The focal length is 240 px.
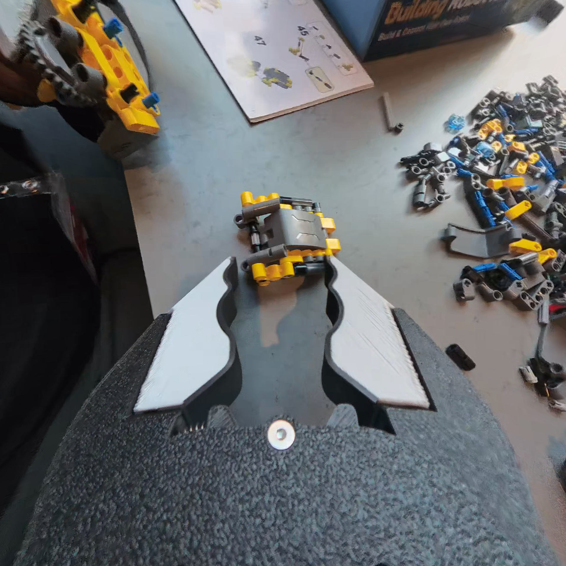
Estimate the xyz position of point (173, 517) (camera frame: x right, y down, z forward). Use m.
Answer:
(-0.019, 0.040, 0.041)

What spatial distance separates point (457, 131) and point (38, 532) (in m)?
0.33

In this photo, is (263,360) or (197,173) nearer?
(263,360)

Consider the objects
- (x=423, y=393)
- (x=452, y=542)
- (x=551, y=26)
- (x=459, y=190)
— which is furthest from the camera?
(x=551, y=26)

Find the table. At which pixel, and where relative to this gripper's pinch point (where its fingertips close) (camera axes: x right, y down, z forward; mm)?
(189,189), offset (-65, -52, 16)

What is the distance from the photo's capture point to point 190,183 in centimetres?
17.0

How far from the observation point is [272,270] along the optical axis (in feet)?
0.47

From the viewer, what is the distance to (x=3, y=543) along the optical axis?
164 millimetres

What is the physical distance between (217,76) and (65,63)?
0.12 metres

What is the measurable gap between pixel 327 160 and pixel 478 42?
0.25m

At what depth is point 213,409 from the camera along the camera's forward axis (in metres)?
0.06

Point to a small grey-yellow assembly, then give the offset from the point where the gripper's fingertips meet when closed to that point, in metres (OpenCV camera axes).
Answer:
[288,237], offset (0.003, -0.012, -0.015)

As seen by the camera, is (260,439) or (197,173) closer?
(260,439)

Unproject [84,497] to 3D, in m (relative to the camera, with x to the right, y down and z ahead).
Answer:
(-0.038, 0.041, 0.045)

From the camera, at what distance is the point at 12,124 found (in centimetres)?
24.0

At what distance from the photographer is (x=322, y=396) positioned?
0.469 ft

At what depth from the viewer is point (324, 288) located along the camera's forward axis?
0.530 feet

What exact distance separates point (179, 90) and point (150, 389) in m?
0.23

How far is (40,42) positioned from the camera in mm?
98
